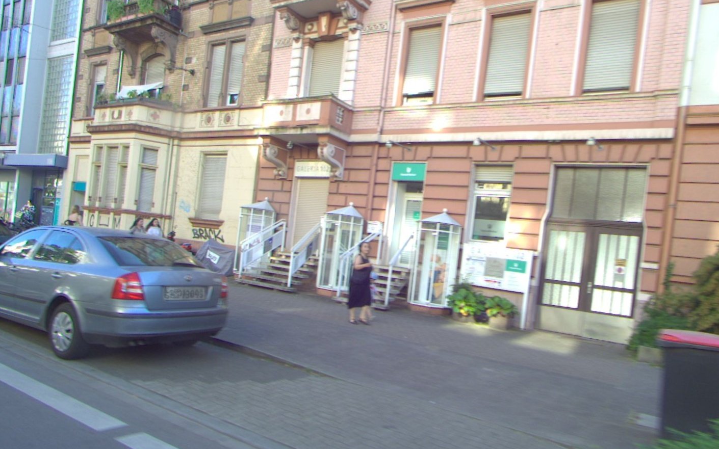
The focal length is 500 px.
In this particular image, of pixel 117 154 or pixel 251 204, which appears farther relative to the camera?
pixel 117 154

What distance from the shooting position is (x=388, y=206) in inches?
556

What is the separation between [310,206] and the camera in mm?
15799

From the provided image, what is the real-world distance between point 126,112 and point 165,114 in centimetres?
157

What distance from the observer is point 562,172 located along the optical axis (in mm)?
12285

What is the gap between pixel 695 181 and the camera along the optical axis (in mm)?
9858

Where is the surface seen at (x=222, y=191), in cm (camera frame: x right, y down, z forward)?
(-479, -107, 1824)

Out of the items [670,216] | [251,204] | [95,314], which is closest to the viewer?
[95,314]

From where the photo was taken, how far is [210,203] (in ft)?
60.7

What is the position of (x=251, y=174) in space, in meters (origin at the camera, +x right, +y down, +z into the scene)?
(-3.53, -1.58, 17.11)

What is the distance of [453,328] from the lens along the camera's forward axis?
34.4 feet

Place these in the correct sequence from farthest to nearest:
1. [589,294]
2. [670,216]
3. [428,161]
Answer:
[428,161] > [589,294] > [670,216]

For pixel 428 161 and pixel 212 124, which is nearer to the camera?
pixel 428 161

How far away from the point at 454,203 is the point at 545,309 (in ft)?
11.2

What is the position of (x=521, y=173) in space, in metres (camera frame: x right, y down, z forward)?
(3.91, -1.18, 12.00)

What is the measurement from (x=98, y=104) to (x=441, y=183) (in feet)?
49.0

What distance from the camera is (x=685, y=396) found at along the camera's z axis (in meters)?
4.25

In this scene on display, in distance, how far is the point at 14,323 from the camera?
7.27 m

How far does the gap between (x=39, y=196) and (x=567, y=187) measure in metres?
26.5

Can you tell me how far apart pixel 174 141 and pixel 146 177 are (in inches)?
65.0

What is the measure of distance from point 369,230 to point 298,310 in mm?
4105

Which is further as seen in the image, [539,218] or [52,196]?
[52,196]

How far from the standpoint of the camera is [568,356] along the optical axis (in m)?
8.54
